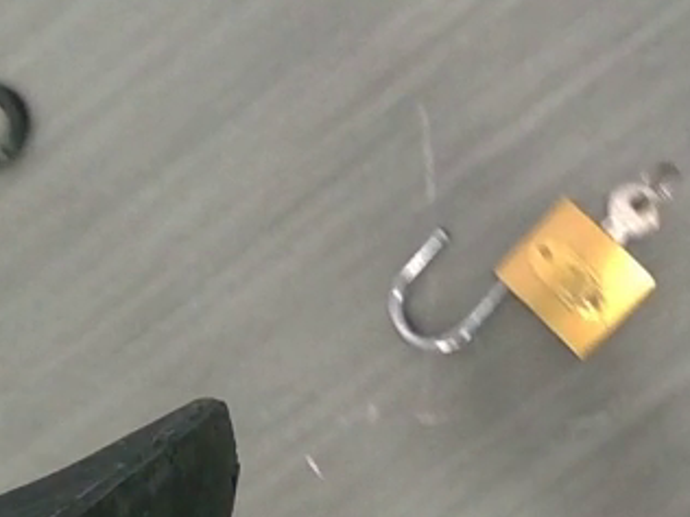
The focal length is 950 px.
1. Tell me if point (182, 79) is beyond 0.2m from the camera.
yes
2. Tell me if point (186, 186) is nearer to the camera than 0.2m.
no
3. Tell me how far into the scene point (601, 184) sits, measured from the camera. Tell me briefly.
About 0.275m.
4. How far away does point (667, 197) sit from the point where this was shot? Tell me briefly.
Roughly 0.267m from the viewpoint.
